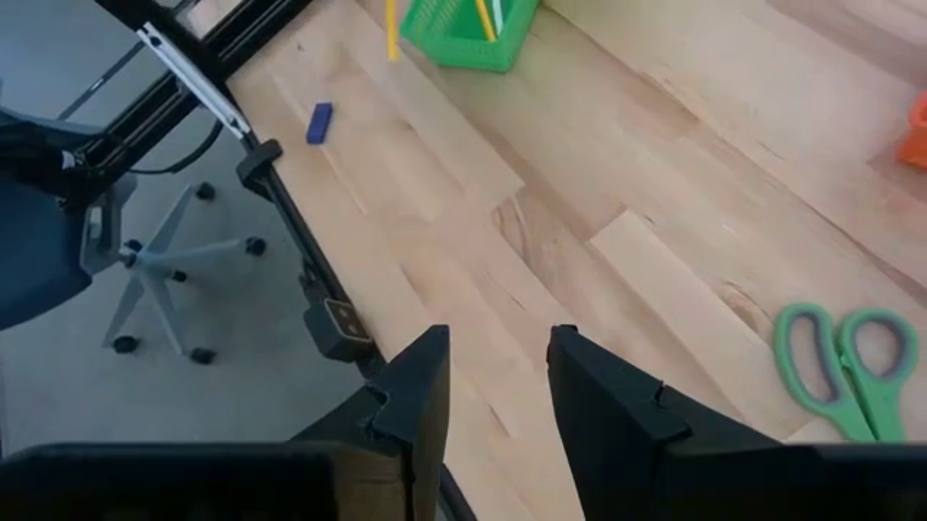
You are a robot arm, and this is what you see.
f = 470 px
If the arm reached for the image centre instead of the green-handled scissors, which way would it need to shift to reach the green-handled scissors, right or left?
Answer:
right
Would the horizontal pixel coordinate of the centre be smaller than that of the green-handled scissors?
Answer:
yes
